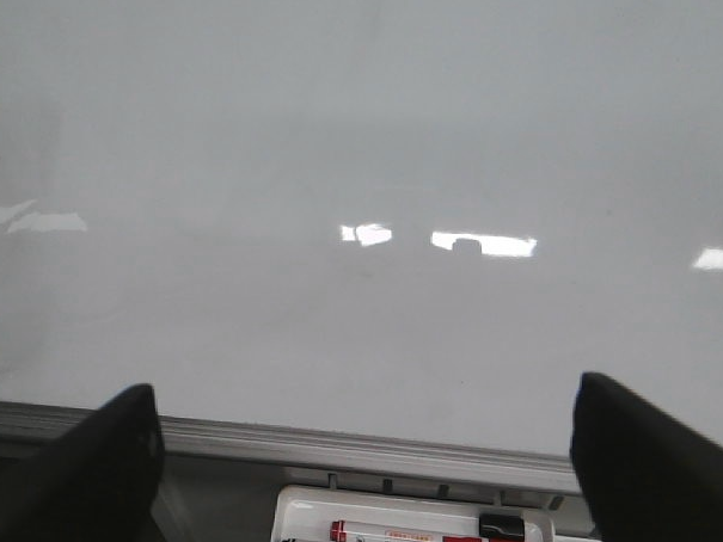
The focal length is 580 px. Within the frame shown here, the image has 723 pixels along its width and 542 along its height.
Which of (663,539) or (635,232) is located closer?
(663,539)

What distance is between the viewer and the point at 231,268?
306 mm

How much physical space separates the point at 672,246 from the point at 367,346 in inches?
6.27

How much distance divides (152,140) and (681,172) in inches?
10.31

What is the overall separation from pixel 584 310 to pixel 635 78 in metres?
0.11

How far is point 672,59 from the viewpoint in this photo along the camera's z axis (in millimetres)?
273

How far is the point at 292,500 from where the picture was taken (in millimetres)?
433

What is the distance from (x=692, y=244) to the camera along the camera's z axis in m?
0.29

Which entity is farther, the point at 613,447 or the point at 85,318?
the point at 85,318

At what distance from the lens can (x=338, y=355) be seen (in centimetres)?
30.9

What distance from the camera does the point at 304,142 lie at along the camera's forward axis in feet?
0.96

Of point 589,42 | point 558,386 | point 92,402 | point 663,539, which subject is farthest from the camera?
point 92,402

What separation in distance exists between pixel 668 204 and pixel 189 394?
0.26 meters

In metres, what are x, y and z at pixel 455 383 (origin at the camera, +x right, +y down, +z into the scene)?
(0.049, 0.059, 0.306)

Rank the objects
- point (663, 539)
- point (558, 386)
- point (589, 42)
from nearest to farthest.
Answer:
point (663, 539)
point (589, 42)
point (558, 386)

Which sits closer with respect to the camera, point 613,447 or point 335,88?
point 613,447

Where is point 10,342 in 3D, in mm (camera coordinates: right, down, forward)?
(-190, 38, 323)

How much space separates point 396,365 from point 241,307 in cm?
8.7

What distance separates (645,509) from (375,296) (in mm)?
218

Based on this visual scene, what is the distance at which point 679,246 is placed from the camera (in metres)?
0.29

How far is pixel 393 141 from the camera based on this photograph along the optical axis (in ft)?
0.95

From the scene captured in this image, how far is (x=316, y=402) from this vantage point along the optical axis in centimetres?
31.4

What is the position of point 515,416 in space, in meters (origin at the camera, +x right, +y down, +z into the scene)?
(0.080, 0.076, 0.306)
